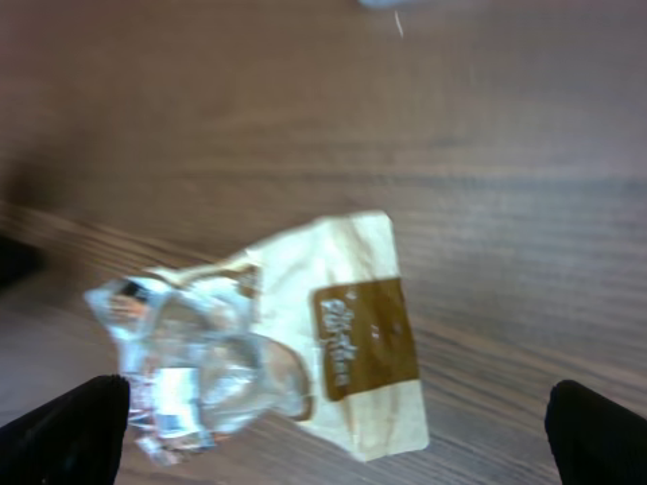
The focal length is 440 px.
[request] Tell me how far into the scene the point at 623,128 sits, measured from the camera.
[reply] 9.9 inches.
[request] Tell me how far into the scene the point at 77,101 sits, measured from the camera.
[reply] 15.8 inches.
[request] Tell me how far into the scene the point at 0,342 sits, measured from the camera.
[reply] 16.2 inches.
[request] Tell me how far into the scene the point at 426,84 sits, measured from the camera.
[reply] 11.6 inches.
